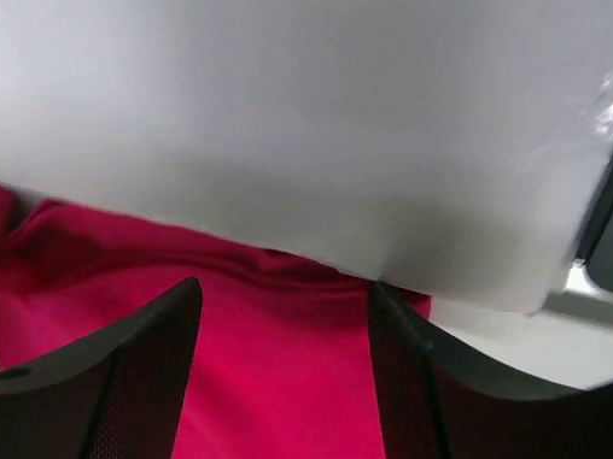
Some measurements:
Determine the distance from pixel (477, 200) to the magenta cloth at (276, 423).
(A) 121 mm
(B) 236 mm
(C) 459 mm
-> (A) 121 mm
Along the viewing direction, how far away is the magenta cloth at (276, 423)?
(A) 91 mm
(B) 130 mm
(C) 265 mm
(D) 185 mm
-> (D) 185 mm
How far is pixel (374, 127) from pixel (6, 113)?
(A) 227 mm
(B) 116 mm
(C) 60 mm
(D) 31 mm
-> (B) 116 mm
Could you estimate how far pixel (477, 200) is from the camera?
(A) 403 mm
(B) 116 mm
(C) 216 mm
(D) 62 mm
-> (B) 116 mm
What's the camera's distance to pixel (6, 113)?
(A) 210 mm
(B) 147 mm
(C) 103 mm
(D) 73 mm
-> (B) 147 mm
Pixel (30, 287) and pixel (232, 213): distance?
(A) 30 mm
(B) 151 mm
(C) 52 mm
(D) 89 mm
-> (D) 89 mm
Need depth of pixel (232, 213) from the camera.
(A) 74 mm
(B) 143 mm
-> (B) 143 mm
